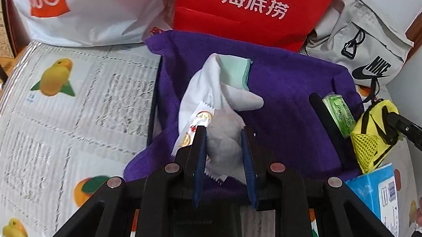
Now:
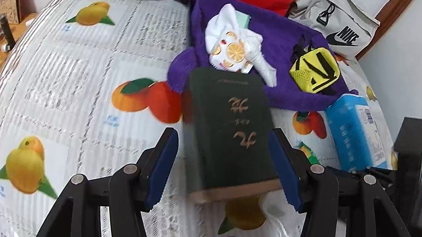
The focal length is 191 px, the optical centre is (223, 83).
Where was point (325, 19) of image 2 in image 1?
[352, 50]
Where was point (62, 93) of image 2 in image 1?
[32, 183]
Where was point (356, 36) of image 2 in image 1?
[388, 65]
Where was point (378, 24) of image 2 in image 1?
[411, 45]
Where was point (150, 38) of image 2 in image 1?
[113, 114]
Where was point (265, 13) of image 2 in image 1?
[273, 53]
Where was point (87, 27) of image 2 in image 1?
[49, 98]
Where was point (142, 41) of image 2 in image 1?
[103, 119]
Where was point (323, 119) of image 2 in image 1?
hidden
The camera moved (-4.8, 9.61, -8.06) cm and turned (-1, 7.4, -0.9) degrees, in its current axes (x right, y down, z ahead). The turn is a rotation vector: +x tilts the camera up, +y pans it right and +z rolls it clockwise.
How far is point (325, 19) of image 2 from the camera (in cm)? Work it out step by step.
In image 1: (352, 50)
Lens distortion: too large to triangulate
Depth by eye ≈ 41.7 cm
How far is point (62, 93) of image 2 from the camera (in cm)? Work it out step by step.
In image 1: (32, 183)
Lens distortion: too large to triangulate
Depth by eye ≈ 15.8 cm
